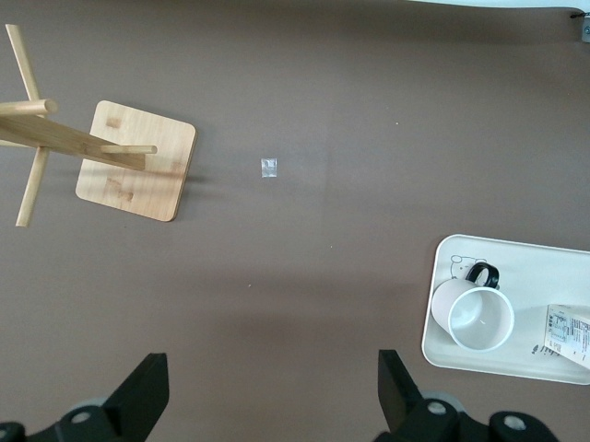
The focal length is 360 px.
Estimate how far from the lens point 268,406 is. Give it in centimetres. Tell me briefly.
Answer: Point 268,406 has a depth from the camera of 59.2 centimetres.
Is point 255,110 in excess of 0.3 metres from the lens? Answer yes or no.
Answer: yes
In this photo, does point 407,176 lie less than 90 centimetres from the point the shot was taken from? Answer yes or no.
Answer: yes
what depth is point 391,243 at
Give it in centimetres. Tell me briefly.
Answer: In camera coordinates, point 391,243 has a depth of 58.0 centimetres.
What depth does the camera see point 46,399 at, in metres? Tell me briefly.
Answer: From the lens, point 46,399 is about 0.590 metres away.
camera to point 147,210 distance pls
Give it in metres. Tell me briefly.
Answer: Relative to the camera, point 147,210 sits at a depth of 0.567 metres.
